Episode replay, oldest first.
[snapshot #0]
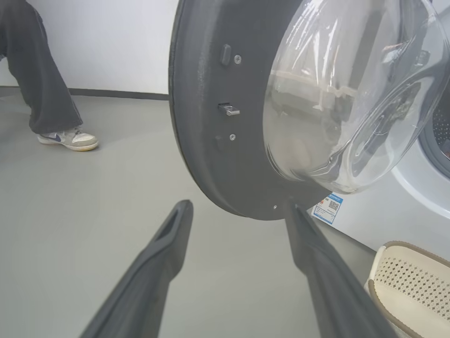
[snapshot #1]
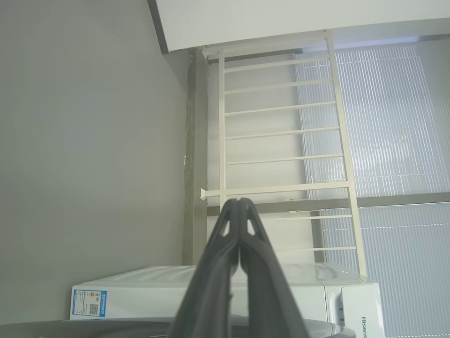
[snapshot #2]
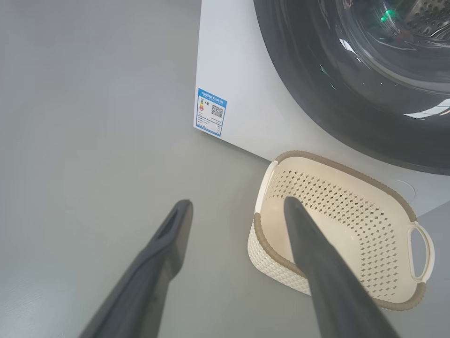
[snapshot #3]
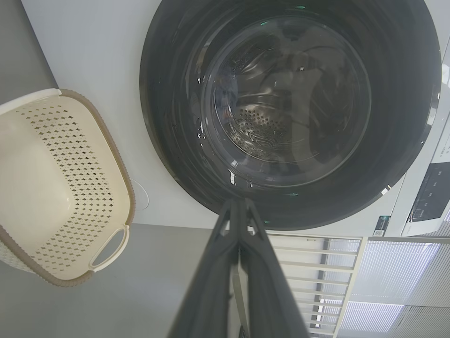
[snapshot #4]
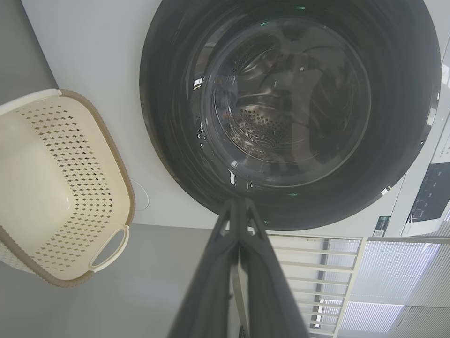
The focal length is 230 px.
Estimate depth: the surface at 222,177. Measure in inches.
17.4 inches.

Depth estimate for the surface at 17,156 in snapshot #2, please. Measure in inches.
18.0 inches.

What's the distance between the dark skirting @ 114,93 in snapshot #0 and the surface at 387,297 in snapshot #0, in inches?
64.2 inches.

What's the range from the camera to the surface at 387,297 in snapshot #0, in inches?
20.2 inches.

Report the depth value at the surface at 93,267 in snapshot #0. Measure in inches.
21.7 inches.

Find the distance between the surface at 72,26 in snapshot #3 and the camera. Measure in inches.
14.9 inches.

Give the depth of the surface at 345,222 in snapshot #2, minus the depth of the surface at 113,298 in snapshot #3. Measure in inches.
-5.3 inches.

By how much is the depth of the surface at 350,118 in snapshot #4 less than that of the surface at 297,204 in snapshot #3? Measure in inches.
2.9 inches.

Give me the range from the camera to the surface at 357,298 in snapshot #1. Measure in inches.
17.7 inches.

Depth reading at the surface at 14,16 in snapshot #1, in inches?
21.1 inches.

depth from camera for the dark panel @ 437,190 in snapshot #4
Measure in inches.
15.6 inches.

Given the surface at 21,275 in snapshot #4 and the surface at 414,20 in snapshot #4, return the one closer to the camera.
The surface at 414,20 in snapshot #4.

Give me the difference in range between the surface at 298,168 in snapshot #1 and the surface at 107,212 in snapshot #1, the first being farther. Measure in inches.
22.9 inches.

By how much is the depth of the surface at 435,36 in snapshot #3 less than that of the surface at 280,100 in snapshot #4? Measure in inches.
5.8 inches.

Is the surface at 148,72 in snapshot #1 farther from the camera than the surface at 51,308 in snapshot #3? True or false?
True.

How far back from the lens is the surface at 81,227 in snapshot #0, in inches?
25.6 inches.

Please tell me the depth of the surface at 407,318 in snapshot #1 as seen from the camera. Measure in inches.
41.5 inches.

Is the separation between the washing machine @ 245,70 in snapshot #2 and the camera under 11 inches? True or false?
False.

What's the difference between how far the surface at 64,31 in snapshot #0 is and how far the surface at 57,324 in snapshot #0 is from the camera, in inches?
31.9 inches.

